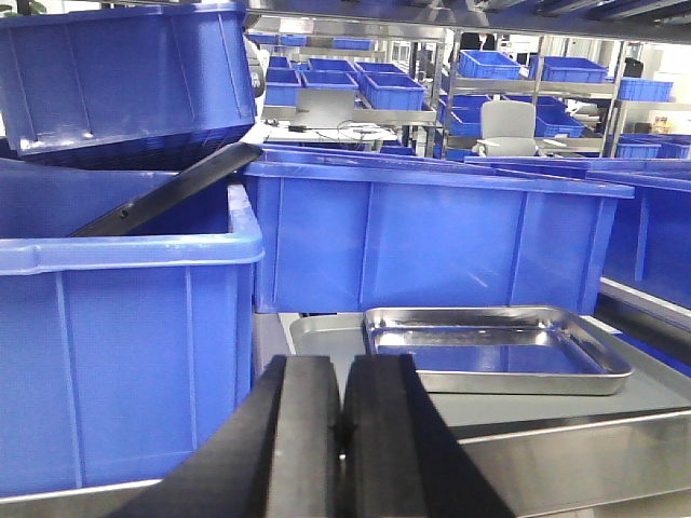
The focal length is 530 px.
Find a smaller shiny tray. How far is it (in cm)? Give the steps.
Position in the image: (497, 351)
Edges: (365, 350), (613, 350)
Apparent span = 613 - 365 = 248 px
Actual span ≈ 24.8 cm
Distance from the camera = focal length × actual span / apparent span = 530 × 24.8 / 248 = 53.0 cm
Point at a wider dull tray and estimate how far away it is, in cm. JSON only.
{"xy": [324, 337], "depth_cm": 57.1}
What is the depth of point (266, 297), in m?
0.594
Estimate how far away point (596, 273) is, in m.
0.674
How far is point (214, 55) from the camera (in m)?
0.740
